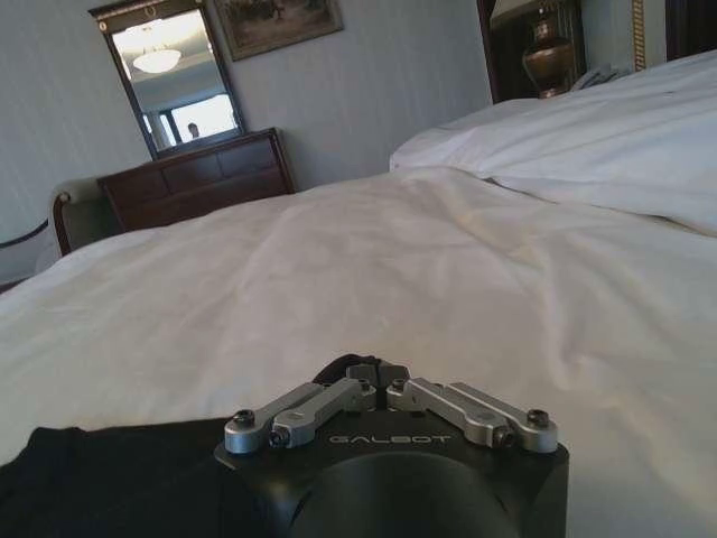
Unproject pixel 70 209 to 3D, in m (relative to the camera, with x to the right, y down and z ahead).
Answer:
(-1.645, -0.367, 2.533)

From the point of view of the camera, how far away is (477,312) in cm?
31.8

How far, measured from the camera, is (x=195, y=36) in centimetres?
287.9

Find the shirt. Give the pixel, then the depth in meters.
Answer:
(102,476), 0.230 meters

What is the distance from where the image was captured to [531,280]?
0.332 m

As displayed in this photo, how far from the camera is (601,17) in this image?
1851mm

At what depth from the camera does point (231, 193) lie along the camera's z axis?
2.777m

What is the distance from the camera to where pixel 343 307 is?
377 millimetres

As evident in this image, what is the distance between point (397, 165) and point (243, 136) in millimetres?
1630

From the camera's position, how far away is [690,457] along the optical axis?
156 mm

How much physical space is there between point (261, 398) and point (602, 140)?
40.1 centimetres

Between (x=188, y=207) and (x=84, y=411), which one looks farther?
(x=188, y=207)

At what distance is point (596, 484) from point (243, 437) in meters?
0.133

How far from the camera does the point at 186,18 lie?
2.843m

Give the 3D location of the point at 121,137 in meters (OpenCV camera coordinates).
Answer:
(-1.613, -0.941, 3.040)

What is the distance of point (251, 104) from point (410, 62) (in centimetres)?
115.1

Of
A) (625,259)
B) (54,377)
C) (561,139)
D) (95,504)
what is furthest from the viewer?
(561,139)

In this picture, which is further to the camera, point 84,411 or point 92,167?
point 92,167
